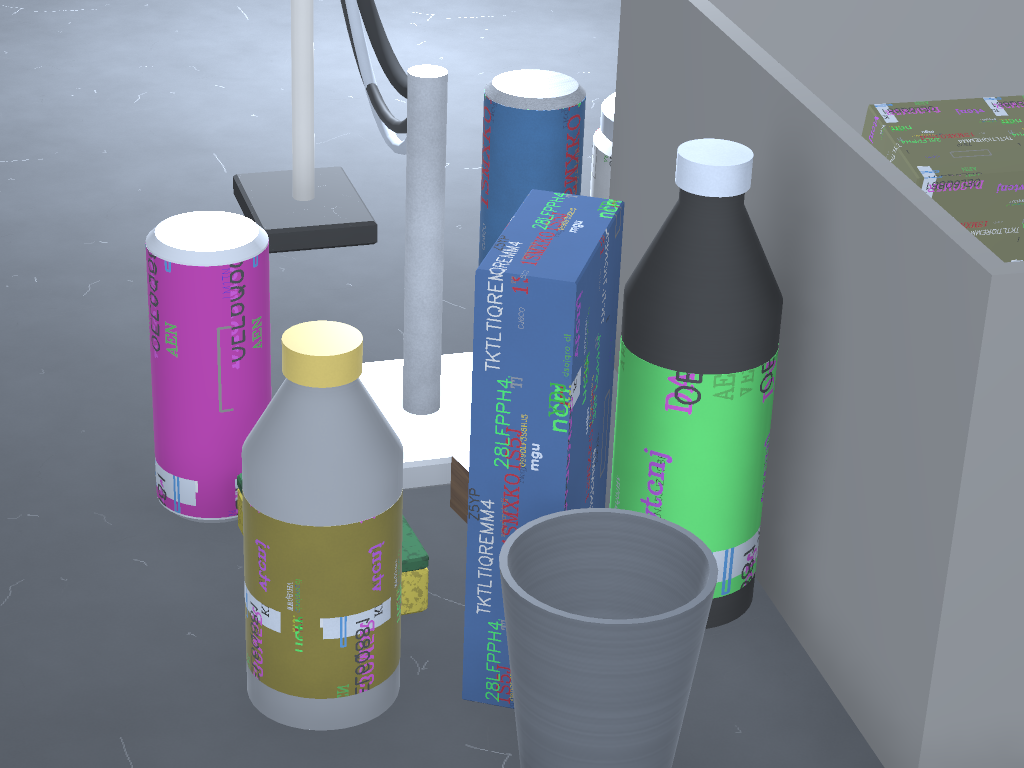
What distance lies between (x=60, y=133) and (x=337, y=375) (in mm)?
676

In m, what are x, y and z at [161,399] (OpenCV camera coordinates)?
(-0.155, 0.007, 0.962)

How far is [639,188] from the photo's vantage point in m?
1.07

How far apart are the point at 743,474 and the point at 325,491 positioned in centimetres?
18.9

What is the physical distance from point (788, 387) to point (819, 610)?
0.09 metres

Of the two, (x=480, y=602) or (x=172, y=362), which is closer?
(x=480, y=602)

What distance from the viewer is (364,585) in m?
0.83

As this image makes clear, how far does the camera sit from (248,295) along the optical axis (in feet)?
3.08

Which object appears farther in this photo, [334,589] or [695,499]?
[695,499]

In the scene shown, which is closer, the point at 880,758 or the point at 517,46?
the point at 880,758

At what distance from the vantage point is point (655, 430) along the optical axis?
0.88 meters

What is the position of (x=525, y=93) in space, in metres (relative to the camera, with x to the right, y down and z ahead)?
(0.007, -0.149, 1.117)

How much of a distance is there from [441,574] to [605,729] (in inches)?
7.57

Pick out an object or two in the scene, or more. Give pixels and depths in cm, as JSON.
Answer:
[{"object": "bottle", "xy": [701, 370], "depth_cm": 86.6}, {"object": "cup", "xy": [598, 664], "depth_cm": 76.0}]

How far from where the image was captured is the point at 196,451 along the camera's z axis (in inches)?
37.97

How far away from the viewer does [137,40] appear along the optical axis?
1587 millimetres

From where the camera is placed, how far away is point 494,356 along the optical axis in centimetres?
79.8

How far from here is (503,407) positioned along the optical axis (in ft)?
2.65
